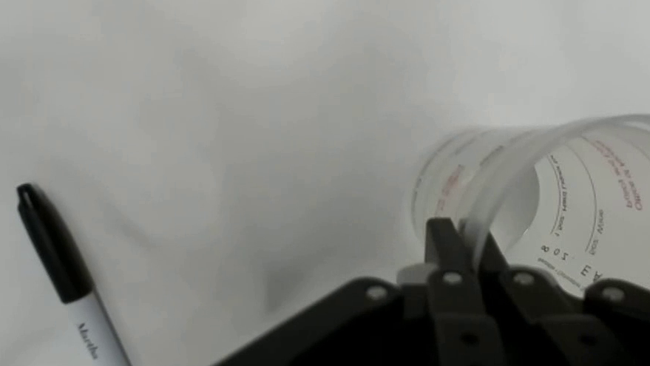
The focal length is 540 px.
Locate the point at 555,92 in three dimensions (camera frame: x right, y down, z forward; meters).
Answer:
(0.109, -0.043, 0.253)

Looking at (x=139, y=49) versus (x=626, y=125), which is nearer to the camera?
(x=626, y=125)

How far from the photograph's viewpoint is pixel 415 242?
0.263m

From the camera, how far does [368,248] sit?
0.262 m

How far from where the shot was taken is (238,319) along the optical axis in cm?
26.5

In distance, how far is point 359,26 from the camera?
9.48 inches

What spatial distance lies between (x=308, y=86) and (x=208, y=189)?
66mm

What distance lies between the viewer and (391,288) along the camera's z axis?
0.398 feet

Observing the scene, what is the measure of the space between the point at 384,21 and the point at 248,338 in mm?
163

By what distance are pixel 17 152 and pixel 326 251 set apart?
14.2 centimetres

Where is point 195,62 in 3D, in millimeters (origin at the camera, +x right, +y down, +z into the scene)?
(-56, -52, 240)

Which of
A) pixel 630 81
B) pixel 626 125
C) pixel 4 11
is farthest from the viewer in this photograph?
pixel 630 81

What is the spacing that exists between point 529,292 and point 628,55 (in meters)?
0.184

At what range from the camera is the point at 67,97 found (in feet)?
0.789

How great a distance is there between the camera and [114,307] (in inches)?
10.23

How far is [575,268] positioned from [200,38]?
0.190 metres

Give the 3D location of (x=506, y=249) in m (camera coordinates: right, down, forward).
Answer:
(0.092, 0.034, 0.269)

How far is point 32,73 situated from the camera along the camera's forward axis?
23.8 cm

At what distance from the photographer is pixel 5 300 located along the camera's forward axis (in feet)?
0.842

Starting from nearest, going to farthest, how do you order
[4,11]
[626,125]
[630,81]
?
[626,125] → [4,11] → [630,81]

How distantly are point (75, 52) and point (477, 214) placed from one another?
0.182m

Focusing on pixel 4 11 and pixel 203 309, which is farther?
pixel 203 309
